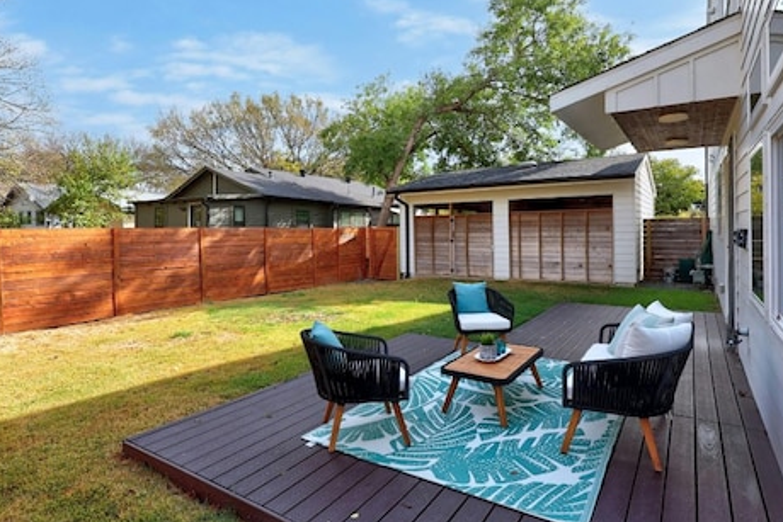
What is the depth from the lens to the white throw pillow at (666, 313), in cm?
362.2
